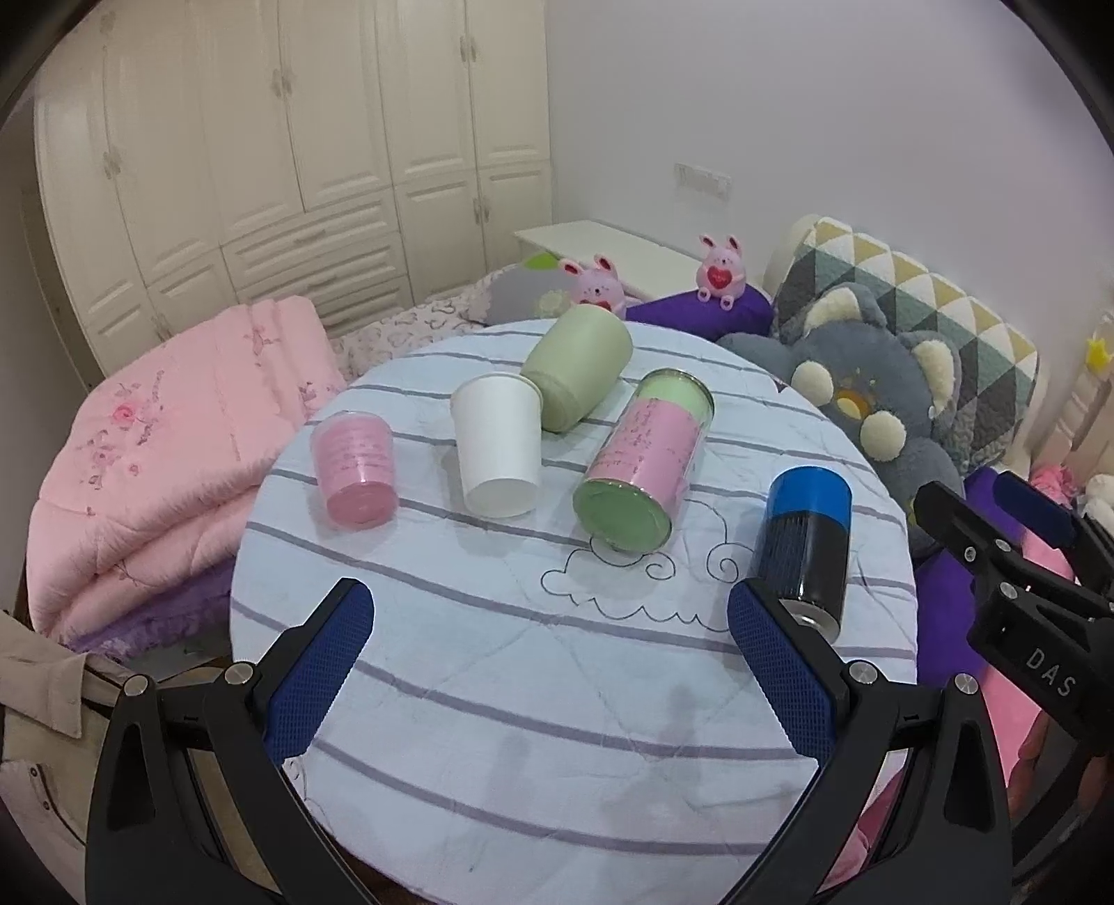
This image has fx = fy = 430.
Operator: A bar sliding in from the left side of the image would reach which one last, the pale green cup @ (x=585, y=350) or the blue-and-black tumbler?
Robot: the blue-and-black tumbler
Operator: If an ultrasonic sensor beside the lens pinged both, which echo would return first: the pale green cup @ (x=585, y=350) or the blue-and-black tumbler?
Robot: the blue-and-black tumbler
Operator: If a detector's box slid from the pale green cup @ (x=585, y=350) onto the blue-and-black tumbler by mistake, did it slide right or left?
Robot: right
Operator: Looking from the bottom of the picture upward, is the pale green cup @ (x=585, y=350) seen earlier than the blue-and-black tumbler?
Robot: no
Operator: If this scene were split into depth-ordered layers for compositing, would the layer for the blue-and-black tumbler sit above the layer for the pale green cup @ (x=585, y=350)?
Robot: yes
